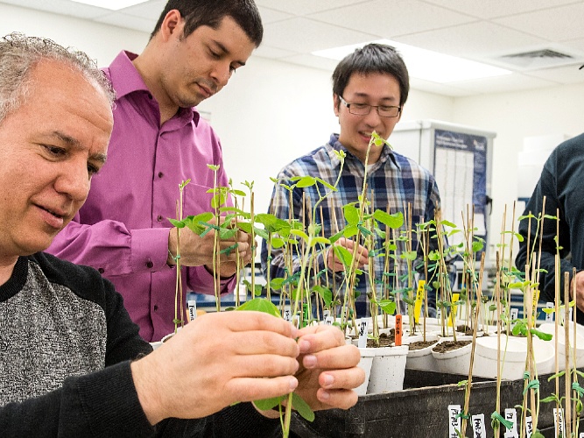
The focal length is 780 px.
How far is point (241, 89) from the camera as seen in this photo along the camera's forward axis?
248 inches

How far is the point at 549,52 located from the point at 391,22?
155cm

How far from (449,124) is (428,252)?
153 inches

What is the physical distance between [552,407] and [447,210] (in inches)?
171

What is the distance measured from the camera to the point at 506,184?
7790 mm

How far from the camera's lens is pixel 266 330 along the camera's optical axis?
698 mm

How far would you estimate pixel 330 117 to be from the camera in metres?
7.07

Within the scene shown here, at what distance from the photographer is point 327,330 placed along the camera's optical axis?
804mm

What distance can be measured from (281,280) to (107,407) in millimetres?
516

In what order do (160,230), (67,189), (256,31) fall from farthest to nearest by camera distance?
(256,31) → (160,230) → (67,189)

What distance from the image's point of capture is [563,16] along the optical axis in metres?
4.88

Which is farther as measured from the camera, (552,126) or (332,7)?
(552,126)

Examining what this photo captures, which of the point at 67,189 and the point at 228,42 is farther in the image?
the point at 228,42

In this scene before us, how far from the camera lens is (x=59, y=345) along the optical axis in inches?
42.4

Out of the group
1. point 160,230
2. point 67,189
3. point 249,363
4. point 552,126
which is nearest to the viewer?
point 249,363

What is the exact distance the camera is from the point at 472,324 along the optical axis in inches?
63.9

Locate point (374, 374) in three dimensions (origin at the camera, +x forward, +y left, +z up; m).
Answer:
(1.24, -0.13, -0.25)

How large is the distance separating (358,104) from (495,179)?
239 inches

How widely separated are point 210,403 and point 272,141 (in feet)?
19.4

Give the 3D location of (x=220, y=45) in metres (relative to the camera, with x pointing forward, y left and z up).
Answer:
(1.64, 0.15, 0.36)

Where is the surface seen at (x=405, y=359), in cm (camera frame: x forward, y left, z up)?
(129, -19, -23)

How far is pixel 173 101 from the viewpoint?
1722mm

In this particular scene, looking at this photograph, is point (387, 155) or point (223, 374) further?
point (387, 155)
